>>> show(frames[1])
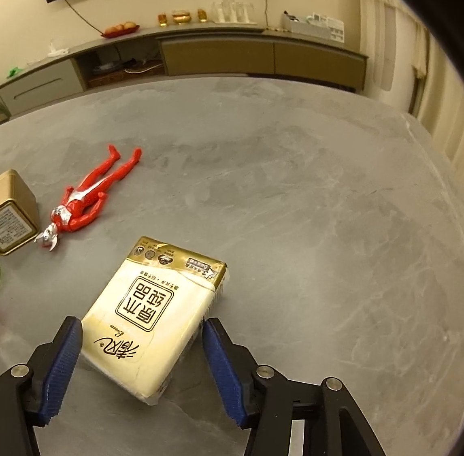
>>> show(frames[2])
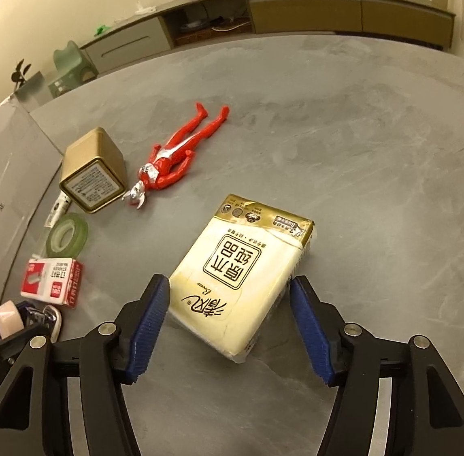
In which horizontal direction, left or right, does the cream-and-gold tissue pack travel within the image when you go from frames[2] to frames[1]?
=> Left.
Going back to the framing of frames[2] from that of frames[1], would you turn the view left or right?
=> Left.
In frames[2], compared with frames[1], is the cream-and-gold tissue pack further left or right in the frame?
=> Right.
